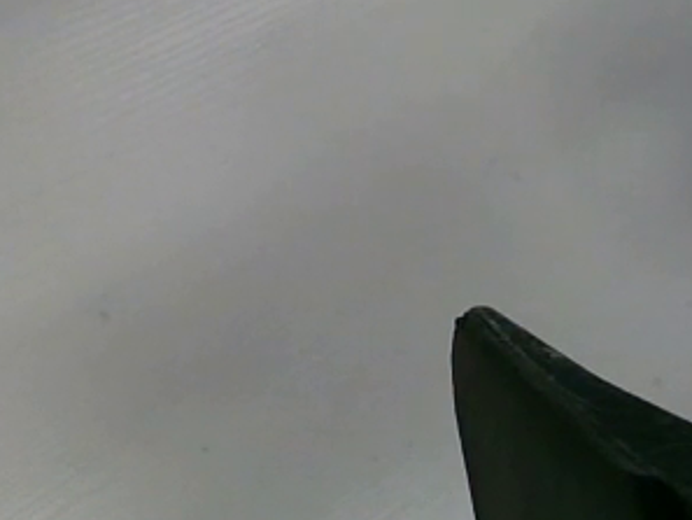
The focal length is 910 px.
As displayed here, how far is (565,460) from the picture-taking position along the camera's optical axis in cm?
9.9

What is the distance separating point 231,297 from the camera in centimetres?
35.9

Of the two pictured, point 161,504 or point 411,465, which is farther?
point 411,465

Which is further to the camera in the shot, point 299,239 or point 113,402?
point 299,239

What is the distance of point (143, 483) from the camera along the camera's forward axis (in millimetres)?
349

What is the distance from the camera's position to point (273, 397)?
37.1 centimetres

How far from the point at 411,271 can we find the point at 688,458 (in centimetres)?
30.6

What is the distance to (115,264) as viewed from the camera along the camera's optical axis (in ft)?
1.103

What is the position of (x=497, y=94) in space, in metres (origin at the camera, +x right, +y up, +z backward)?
(0.066, 0.073, -0.407)

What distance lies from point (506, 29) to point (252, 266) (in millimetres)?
157

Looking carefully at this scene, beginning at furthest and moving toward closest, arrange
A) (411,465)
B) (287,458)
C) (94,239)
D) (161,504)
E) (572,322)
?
(572,322) > (411,465) > (287,458) > (161,504) > (94,239)

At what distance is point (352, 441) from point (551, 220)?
136 millimetres

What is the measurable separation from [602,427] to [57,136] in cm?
26.8

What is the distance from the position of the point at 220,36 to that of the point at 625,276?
0.228 metres

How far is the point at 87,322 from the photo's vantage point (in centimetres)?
33.3

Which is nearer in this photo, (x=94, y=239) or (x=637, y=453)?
(x=637, y=453)

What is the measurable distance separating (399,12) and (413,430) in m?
0.178

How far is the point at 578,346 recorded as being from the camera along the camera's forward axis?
44.0cm

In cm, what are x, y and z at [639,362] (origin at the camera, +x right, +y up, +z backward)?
(14.0, -4.9, -45.8)

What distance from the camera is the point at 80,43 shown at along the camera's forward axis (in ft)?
1.059

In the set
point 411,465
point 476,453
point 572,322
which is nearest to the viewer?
point 476,453

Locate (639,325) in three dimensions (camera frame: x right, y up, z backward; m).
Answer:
(0.140, -0.031, -0.456)

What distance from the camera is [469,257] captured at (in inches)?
16.07
